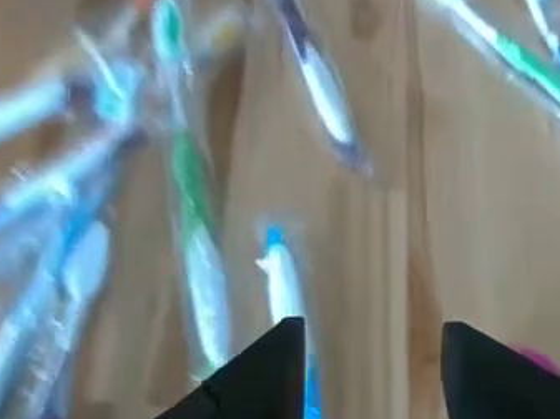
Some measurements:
- the blue-and-white toothbrush at (x=278, y=261) along-axis distance ahead of gripper: 12.2 cm
- the blue-and-white toothbrush at (x=278, y=261) left or right of hand: left
